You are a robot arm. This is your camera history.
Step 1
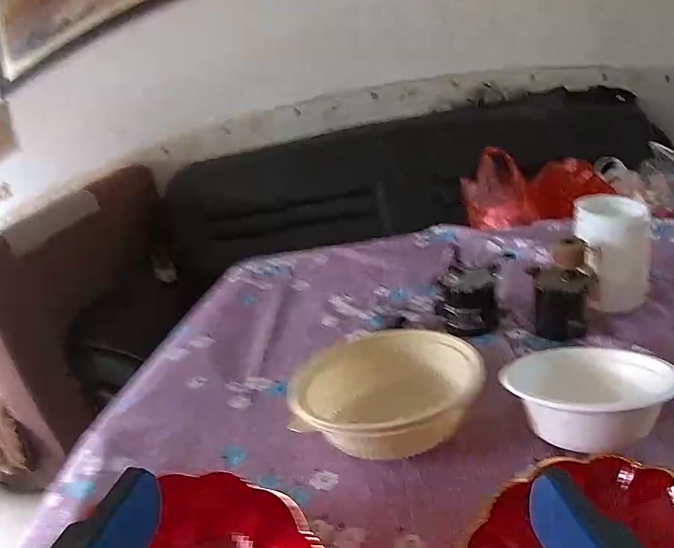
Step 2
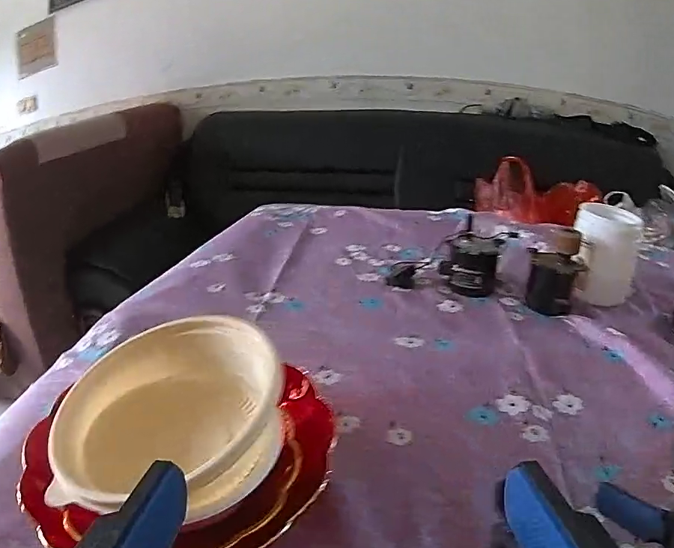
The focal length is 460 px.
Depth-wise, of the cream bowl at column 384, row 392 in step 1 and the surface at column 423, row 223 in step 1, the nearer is the cream bowl at column 384, row 392 in step 1.
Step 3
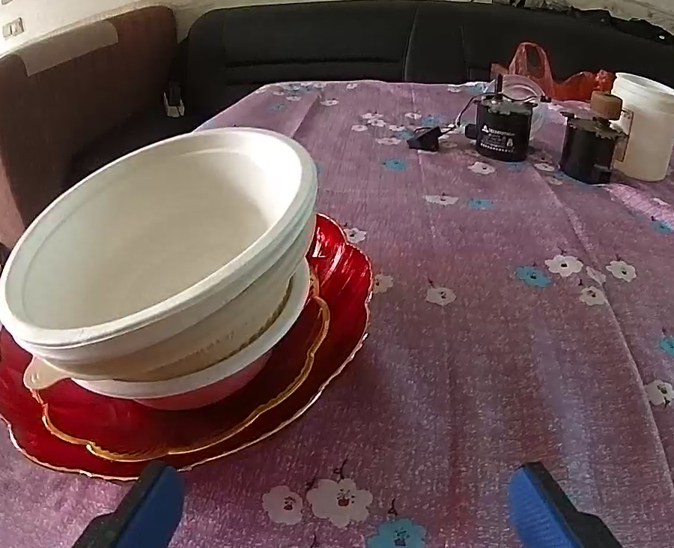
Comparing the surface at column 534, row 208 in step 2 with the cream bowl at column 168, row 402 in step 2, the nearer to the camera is the cream bowl at column 168, row 402 in step 2.
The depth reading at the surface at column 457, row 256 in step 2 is 0.51 metres.
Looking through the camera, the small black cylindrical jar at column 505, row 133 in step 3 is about 0.44 metres away.
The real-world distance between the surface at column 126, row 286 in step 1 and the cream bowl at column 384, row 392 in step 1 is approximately 1.38 metres.
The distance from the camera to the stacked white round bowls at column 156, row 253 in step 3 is 0.24 metres.
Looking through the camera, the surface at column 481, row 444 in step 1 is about 0.31 metres away.
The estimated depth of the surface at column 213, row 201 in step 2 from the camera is 1.66 metres.
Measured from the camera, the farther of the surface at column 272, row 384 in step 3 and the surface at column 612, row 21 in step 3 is the surface at column 612, row 21 in step 3.
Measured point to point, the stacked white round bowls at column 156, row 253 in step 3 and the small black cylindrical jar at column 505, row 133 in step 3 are 0.36 metres apart.
